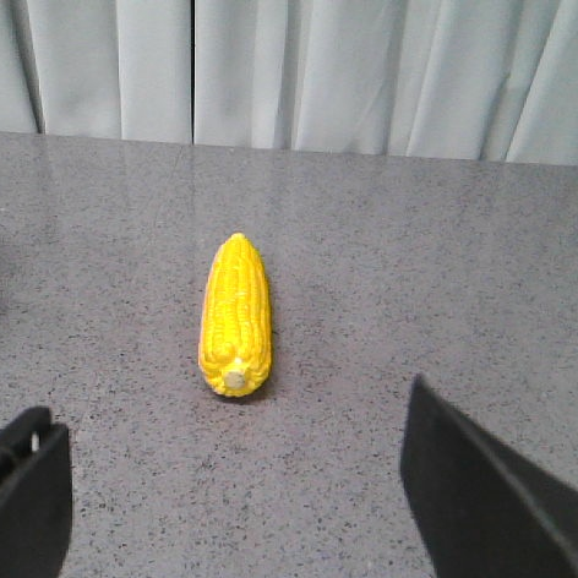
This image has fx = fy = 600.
how far is the hand from the corn at (234, 345) at the finger tips
(Unit: centimetres) Number only.
26.8
